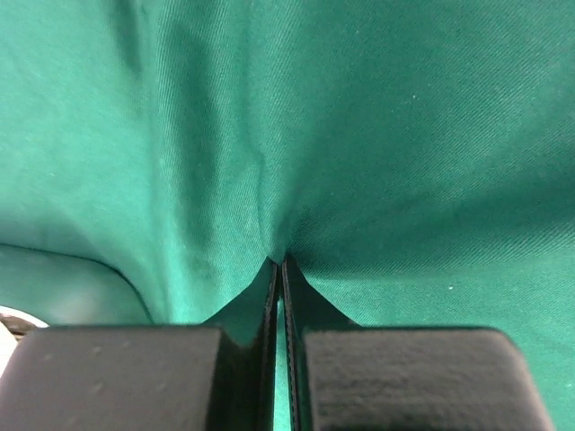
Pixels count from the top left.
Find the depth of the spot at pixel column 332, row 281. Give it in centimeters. roughly 13.2 centimeters
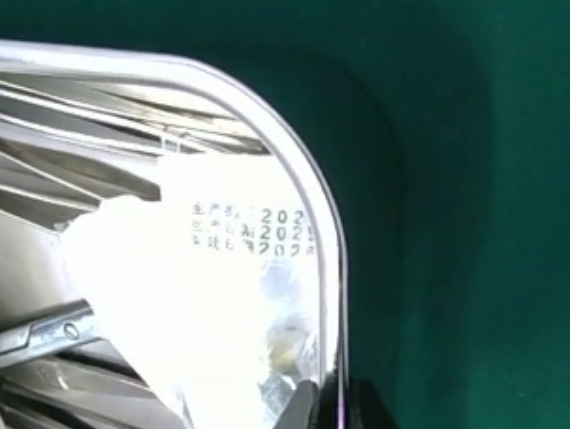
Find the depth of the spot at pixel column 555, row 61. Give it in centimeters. roughly 12.6 centimeters
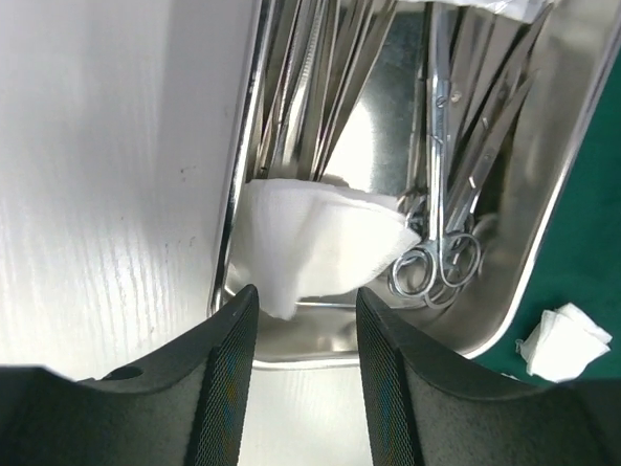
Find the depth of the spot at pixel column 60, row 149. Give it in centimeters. roughly 15.7 centimeters
